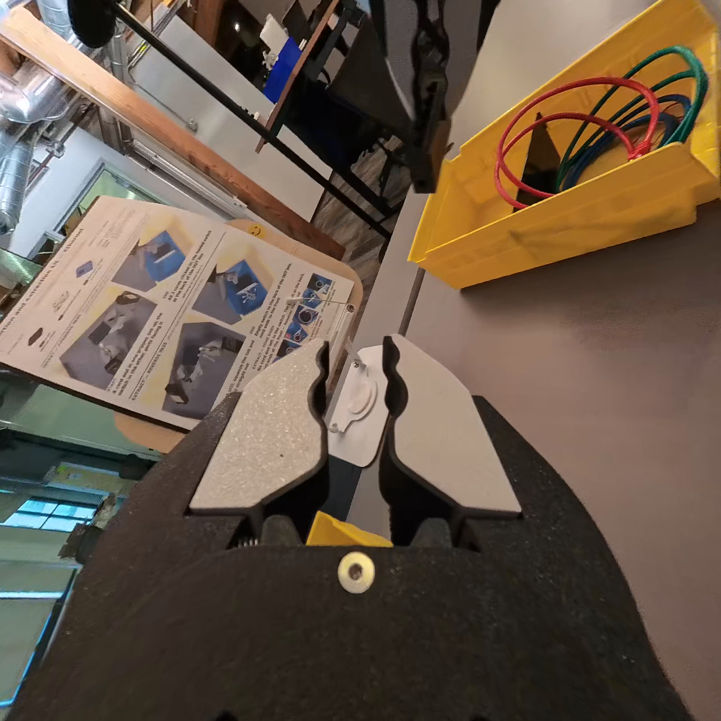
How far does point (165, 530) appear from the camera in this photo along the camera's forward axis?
2.30 inches

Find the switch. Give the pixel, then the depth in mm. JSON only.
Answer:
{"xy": [427, 117], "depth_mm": 281}

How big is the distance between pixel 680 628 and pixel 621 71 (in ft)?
1.713

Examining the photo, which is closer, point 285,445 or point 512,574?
point 512,574

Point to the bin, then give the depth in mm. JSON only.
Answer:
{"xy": [546, 241], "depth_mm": 341}

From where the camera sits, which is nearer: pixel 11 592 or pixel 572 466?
pixel 572 466

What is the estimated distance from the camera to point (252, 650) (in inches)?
1.62

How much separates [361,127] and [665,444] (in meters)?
3.145

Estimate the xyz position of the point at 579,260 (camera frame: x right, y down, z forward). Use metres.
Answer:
(0.257, -0.118, 0.356)

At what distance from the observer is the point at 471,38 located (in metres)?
0.231

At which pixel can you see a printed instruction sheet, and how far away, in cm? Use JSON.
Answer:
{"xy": [175, 319], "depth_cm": 39.9}

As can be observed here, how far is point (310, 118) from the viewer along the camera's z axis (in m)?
2.309

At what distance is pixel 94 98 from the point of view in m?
2.221

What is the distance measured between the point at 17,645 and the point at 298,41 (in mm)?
5963

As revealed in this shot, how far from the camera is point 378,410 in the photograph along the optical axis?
0.518 meters

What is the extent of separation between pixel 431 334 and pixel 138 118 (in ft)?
10.251

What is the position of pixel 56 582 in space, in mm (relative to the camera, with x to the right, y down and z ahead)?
(-3928, 2870, 3908)

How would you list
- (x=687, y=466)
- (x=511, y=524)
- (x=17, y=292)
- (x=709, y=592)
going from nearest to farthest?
(x=511, y=524) < (x=709, y=592) < (x=687, y=466) < (x=17, y=292)

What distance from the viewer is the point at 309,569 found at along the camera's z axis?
4.9cm

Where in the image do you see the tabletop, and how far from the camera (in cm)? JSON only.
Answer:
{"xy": [585, 390], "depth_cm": 29.1}

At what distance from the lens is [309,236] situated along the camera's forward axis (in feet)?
9.952
